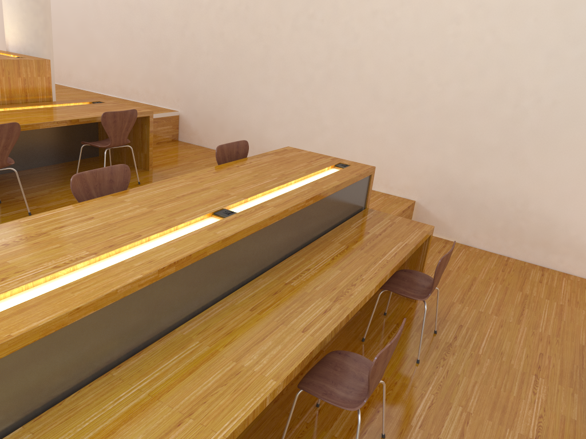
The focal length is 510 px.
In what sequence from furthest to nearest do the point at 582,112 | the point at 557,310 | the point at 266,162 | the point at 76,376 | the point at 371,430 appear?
the point at 582,112 > the point at 557,310 > the point at 266,162 > the point at 371,430 > the point at 76,376

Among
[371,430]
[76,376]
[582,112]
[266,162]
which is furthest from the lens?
[582,112]

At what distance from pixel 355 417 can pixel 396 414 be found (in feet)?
0.75

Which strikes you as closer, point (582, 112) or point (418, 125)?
point (582, 112)

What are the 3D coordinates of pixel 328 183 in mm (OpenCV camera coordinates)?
(223, -226, 3211)

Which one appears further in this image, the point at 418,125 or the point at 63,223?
the point at 418,125

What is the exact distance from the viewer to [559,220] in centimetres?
455

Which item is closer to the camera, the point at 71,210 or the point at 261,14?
the point at 71,210

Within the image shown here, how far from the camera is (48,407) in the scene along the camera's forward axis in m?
1.62

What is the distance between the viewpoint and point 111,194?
2.59 meters

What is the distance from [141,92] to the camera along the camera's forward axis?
6.63m

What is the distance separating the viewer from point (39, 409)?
5.21 feet

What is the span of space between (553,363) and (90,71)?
6.54m

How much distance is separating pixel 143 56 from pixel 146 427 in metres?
5.77

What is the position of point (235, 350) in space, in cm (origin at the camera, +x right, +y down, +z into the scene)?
(-23, 51, 200)

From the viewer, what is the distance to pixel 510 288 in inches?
165

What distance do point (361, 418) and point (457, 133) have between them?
10.2ft

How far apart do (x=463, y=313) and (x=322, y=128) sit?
2597 mm

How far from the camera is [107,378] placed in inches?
69.5

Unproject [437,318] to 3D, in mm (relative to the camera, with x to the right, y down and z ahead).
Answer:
(1028, 702, 3609)

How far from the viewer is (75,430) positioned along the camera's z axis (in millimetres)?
1535

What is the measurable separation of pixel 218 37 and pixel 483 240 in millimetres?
3659

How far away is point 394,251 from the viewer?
122 inches
